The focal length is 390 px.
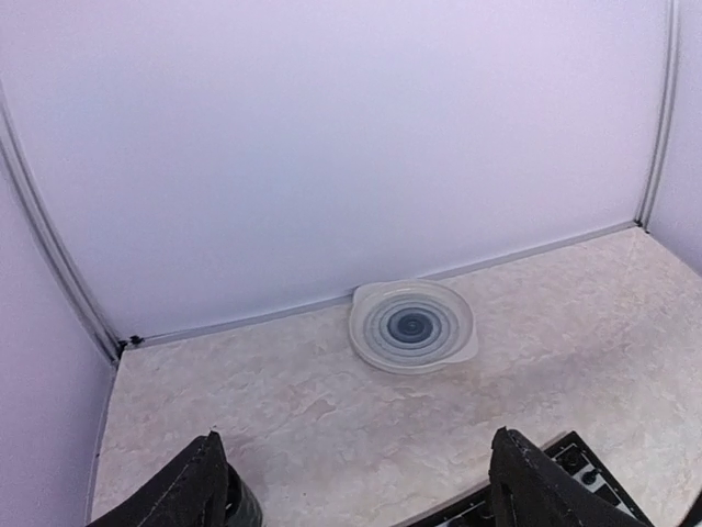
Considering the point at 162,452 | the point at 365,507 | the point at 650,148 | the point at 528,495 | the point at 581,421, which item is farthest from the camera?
the point at 650,148

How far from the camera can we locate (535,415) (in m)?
0.424

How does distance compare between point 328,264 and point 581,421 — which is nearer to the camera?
point 581,421

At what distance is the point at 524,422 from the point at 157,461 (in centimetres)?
47.5

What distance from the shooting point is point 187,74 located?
1.407 ft

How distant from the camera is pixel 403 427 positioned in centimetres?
44.4

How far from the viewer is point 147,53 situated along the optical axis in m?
0.398

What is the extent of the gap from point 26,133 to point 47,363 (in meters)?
0.335

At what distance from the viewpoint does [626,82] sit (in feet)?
1.867

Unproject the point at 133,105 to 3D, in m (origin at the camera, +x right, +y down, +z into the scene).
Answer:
(-0.292, -0.210, 0.431)

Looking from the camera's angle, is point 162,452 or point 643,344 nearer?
point 162,452

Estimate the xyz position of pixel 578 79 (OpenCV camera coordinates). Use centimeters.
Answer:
(39.9, -32.5, 55.0)

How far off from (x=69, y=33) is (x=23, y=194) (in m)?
0.245

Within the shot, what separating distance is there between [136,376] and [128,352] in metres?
0.067

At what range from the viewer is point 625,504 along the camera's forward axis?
0.287 m

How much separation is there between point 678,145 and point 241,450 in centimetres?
101.2

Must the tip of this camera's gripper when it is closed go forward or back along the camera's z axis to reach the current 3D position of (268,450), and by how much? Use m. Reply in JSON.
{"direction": "forward", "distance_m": 0.340}

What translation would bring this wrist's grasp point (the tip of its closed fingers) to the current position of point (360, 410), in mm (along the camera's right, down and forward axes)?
(9, 136, 378)

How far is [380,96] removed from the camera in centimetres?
50.8

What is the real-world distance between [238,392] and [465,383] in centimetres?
31.3

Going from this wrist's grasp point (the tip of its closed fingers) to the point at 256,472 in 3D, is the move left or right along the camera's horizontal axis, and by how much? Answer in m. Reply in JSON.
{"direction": "left", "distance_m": 0.116}

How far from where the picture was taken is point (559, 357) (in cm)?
49.2

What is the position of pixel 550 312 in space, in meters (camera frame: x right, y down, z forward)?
(0.318, 0.078, 0.566)

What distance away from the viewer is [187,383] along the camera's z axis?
20.97 inches

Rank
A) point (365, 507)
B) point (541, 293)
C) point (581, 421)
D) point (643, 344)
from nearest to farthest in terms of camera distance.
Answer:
1. point (365, 507)
2. point (581, 421)
3. point (643, 344)
4. point (541, 293)

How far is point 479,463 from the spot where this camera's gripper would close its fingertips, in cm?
37.2

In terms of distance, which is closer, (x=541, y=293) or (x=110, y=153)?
(x=110, y=153)
